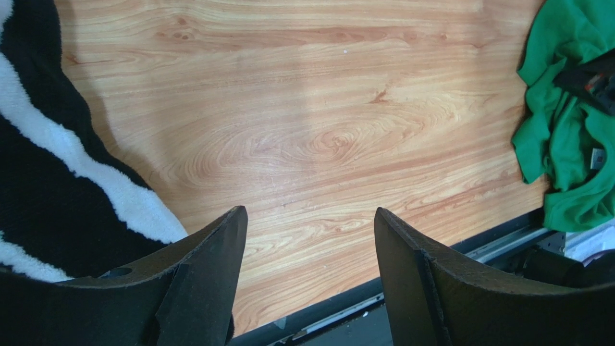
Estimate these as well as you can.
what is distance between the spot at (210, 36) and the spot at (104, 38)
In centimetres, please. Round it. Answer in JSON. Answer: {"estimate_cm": 7}
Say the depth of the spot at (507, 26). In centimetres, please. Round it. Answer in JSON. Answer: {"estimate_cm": 39}
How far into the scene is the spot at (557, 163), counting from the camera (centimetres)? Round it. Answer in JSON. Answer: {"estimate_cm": 46}
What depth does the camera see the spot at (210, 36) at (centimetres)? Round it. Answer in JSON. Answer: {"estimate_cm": 25}
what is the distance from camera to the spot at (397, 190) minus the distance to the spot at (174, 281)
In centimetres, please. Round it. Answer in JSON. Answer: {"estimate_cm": 28}
